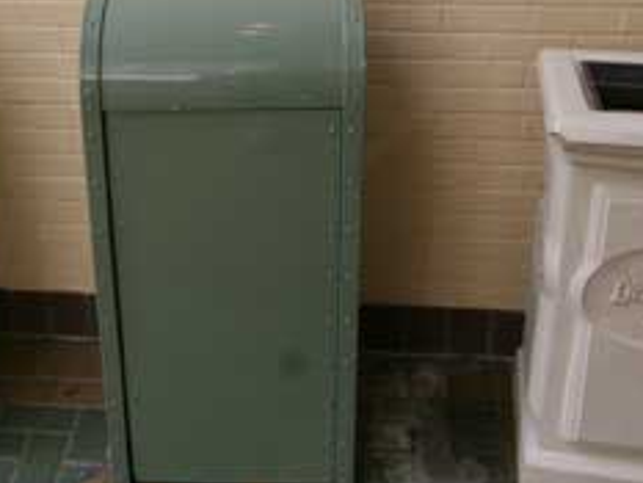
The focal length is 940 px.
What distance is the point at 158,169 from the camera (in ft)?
7.60

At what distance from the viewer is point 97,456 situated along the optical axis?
9.54ft

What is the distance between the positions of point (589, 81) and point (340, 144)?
2.37 feet

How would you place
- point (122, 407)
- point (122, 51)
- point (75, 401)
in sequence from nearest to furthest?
point (122, 51) → point (122, 407) → point (75, 401)

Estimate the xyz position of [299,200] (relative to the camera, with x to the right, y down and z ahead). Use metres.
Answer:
(-0.06, -0.11, 2.38)

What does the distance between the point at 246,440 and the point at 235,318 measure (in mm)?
394

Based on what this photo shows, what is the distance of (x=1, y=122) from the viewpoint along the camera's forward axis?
3.10 meters

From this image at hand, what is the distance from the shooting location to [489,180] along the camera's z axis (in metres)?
3.18

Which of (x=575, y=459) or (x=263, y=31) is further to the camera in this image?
(x=575, y=459)

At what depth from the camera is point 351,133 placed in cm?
229

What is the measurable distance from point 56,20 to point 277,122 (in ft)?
3.61

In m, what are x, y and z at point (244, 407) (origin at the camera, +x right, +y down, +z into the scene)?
(-0.22, 0.45, 2.66)

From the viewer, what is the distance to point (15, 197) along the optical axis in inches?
127

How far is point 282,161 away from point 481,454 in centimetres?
121

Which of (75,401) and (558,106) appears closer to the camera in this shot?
(558,106)

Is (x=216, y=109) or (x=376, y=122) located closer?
(x=216, y=109)

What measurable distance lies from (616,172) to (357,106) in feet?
2.08

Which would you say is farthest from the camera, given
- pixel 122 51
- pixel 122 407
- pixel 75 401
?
pixel 75 401

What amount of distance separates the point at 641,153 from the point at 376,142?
1053 mm

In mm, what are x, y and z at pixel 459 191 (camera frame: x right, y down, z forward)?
(455, -173, 3201)

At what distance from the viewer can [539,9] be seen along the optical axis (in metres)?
2.91

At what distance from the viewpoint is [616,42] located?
2957 mm

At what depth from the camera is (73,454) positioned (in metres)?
2.91
